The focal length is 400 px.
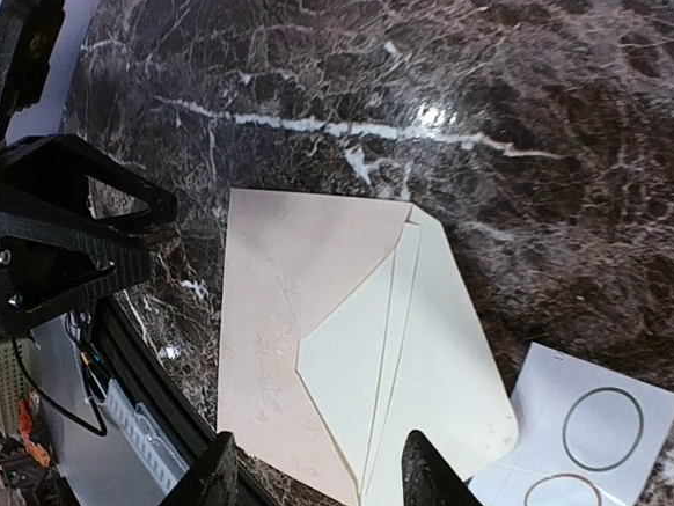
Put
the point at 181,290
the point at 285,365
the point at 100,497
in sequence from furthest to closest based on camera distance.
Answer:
1. the point at 100,497
2. the point at 181,290
3. the point at 285,365

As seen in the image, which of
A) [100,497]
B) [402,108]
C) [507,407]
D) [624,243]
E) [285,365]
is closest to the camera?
[624,243]

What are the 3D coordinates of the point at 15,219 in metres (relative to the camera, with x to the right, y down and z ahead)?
(-0.118, -0.012, 0.113)

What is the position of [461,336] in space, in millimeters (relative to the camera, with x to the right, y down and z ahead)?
(50, 33, 152)

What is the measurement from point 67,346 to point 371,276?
1.444 ft

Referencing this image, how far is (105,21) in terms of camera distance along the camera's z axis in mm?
344

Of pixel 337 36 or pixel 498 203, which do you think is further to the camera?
pixel 337 36

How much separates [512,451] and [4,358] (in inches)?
30.44

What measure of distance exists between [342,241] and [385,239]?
0.071ft

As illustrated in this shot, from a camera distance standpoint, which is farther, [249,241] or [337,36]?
[249,241]

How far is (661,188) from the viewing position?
0.107 meters

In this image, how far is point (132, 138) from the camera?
0.963 feet

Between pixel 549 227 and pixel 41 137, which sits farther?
pixel 41 137

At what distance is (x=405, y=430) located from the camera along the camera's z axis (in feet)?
0.546

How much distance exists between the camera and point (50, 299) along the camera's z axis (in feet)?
0.445

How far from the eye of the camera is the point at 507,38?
13.4cm

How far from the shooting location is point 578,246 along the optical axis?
0.414ft

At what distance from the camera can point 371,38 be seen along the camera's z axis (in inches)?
6.62

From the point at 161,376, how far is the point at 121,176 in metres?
0.174

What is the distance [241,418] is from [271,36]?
0.229m

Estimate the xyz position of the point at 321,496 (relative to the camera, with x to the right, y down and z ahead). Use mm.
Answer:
(-7, 138, 196)

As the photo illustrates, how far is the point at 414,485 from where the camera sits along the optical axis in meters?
0.080

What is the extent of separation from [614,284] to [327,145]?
0.139 metres
